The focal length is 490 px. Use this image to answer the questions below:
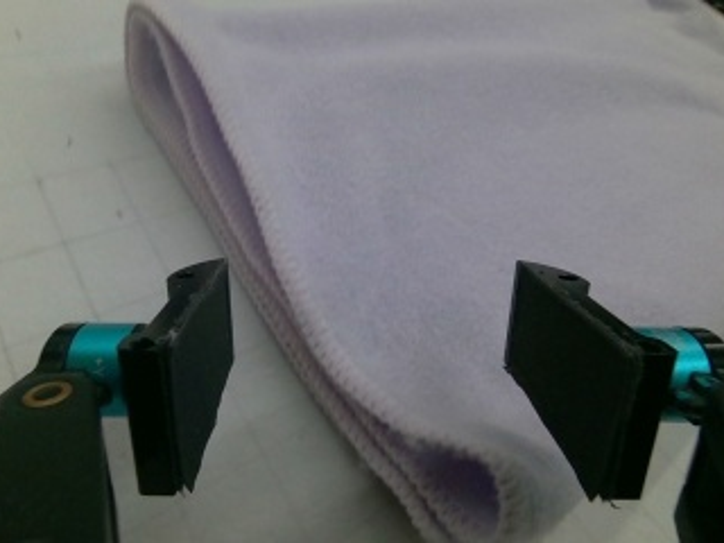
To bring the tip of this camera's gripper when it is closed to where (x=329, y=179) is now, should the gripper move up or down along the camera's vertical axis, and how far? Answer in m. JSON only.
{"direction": "up", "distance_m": 0.037}

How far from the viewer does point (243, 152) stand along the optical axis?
0.119 m

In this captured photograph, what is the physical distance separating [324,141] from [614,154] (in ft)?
0.464

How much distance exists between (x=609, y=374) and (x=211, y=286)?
66 millimetres

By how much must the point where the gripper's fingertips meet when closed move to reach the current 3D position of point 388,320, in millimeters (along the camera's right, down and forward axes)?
(6, 5, 13)

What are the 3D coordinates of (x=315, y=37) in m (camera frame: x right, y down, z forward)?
(-0.019, -0.095, 0.198)

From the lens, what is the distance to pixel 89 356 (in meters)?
0.071

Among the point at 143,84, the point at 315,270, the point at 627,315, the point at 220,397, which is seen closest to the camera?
the point at 220,397

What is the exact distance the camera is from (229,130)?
0.120 m

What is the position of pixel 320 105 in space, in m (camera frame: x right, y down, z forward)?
(-0.015, -0.060, 0.177)

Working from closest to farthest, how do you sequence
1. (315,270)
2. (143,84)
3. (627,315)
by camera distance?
1. (315,270)
2. (143,84)
3. (627,315)

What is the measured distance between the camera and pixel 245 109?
0.157 meters

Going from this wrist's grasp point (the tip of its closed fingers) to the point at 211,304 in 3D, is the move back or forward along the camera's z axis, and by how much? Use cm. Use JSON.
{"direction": "back", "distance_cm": 2.9}

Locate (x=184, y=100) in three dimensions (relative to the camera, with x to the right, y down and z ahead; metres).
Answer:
(-0.049, -0.047, 0.132)

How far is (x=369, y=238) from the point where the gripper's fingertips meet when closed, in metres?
0.040

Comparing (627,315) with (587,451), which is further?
(627,315)

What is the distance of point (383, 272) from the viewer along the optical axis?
0.141 m

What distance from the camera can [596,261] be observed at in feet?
0.603

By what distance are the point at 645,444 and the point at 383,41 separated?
0.620 ft

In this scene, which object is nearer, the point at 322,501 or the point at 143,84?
the point at 322,501

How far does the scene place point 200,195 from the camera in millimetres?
133

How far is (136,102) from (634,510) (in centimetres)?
18.0

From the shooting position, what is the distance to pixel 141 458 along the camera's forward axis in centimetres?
6.7

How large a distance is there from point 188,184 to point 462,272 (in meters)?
0.087

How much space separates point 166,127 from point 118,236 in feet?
0.130

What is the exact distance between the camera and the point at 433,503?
0.298 feet

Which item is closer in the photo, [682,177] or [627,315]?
[627,315]
